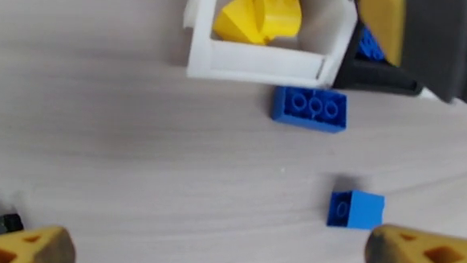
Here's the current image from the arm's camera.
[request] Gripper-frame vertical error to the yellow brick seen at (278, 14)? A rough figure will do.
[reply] Up 2cm.
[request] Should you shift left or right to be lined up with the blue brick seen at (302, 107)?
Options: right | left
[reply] right
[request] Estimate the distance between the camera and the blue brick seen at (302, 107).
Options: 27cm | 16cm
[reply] 27cm
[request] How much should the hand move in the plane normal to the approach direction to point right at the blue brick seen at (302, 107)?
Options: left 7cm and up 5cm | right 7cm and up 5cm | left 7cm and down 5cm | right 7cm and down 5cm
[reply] right 7cm and down 5cm
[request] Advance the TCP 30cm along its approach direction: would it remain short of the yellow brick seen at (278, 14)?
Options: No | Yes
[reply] No
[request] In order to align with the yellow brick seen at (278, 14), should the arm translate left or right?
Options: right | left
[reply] right
